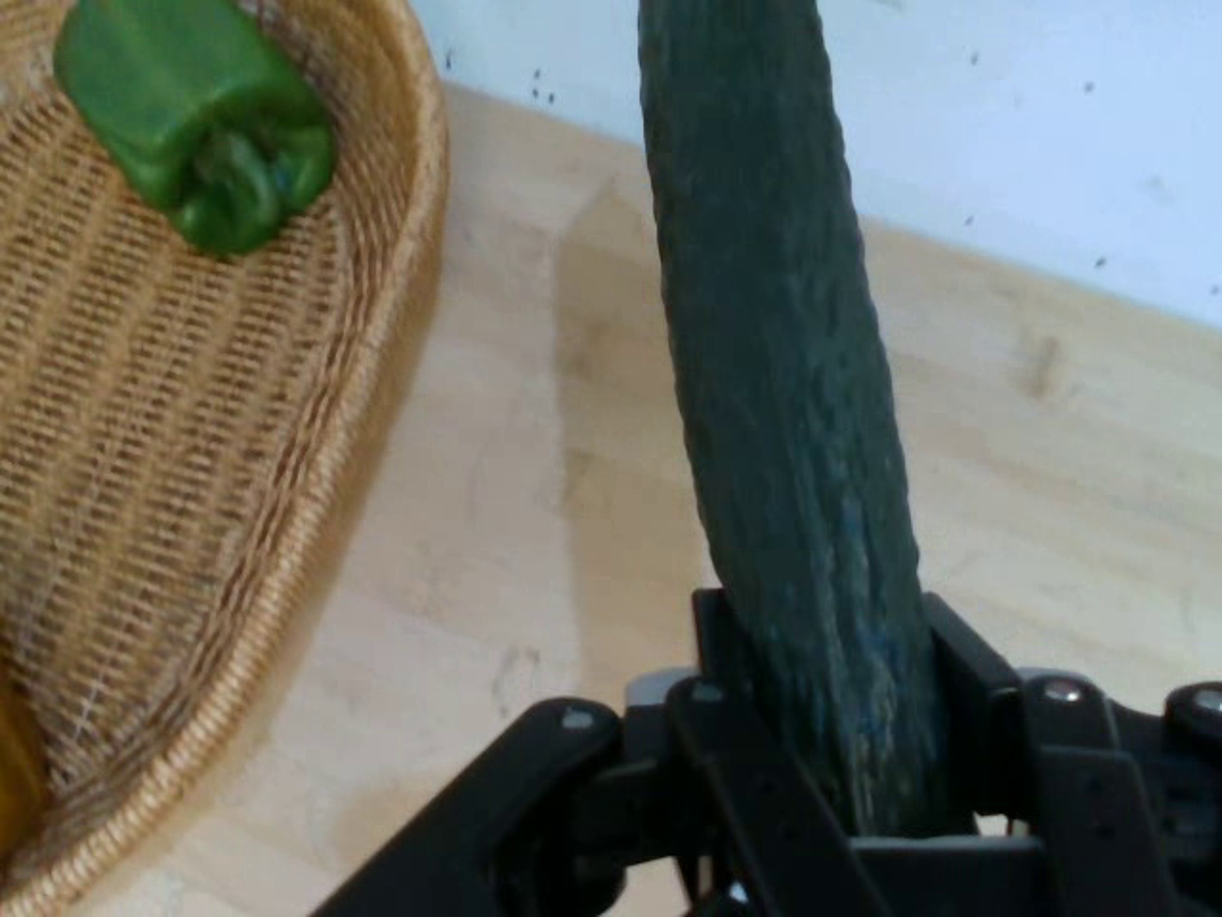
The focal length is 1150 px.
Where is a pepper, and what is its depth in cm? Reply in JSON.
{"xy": [214, 128], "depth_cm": 35.5}
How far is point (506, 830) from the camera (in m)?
0.113
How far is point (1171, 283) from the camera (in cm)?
39.0
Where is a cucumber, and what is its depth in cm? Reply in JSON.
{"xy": [783, 373], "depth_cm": 16.3}
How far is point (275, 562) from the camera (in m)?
0.290
